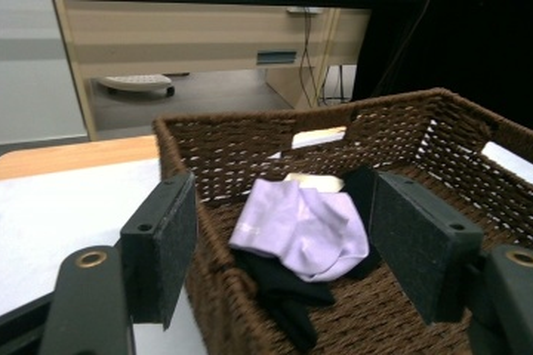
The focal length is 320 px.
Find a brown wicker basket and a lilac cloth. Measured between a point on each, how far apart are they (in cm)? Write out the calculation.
Brown wicker basket: pixel (397, 126), depth: about 42.8 cm
Lilac cloth: pixel (308, 225), depth: about 31.5 cm
Difference across the image: about 18.0 cm
Depth difference = 42.8 - 31.5 = 11.3 cm
Straight-line distance = sqrt(difference across the image^2 + depth difference^2) = sqrt(18.0^2 + 11.3^2) = 21.3 cm
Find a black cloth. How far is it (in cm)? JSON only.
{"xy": [286, 292], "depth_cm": 26.3}
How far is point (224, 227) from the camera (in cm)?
34.8
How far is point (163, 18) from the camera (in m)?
1.305
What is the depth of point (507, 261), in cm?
6.2
